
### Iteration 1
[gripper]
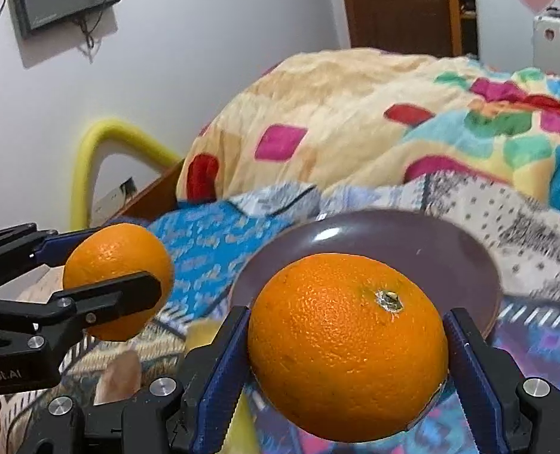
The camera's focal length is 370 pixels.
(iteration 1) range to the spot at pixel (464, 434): 158 mm
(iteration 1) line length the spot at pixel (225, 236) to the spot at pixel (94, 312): 248 mm

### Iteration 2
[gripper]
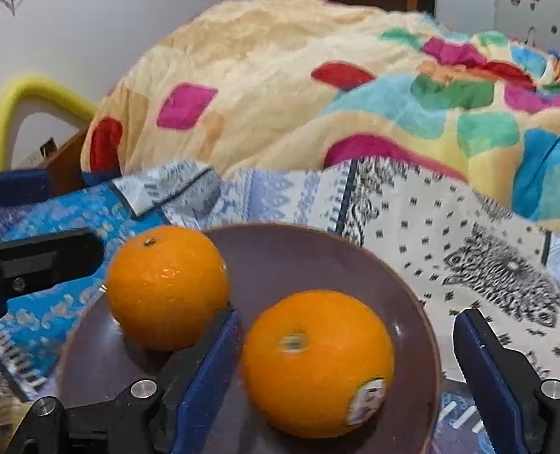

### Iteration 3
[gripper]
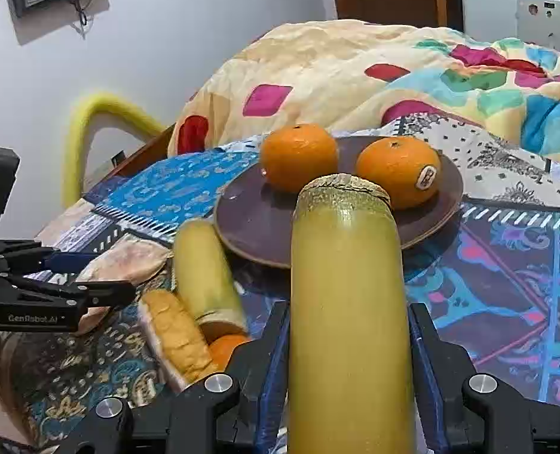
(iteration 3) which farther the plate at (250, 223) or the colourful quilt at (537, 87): The colourful quilt
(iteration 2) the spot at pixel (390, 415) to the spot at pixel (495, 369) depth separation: 63 mm

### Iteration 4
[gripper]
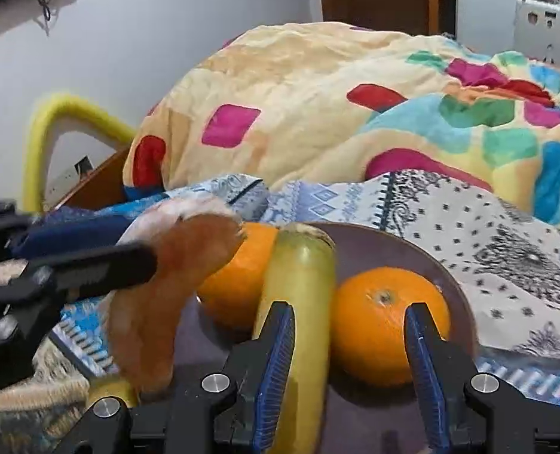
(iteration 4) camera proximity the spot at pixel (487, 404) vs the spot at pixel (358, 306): The spot at pixel (487, 404)
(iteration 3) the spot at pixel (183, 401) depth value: 73 mm

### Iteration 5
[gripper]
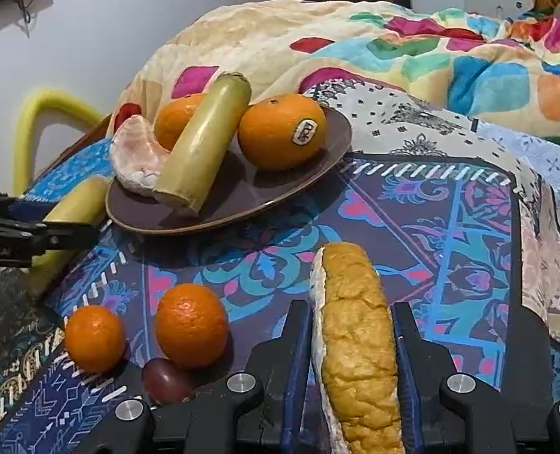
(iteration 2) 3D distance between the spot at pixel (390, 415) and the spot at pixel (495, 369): 78 mm
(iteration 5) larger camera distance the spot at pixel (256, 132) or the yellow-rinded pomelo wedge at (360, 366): The spot at pixel (256, 132)
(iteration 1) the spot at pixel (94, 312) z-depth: 141 mm
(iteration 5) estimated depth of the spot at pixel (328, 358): 92 mm
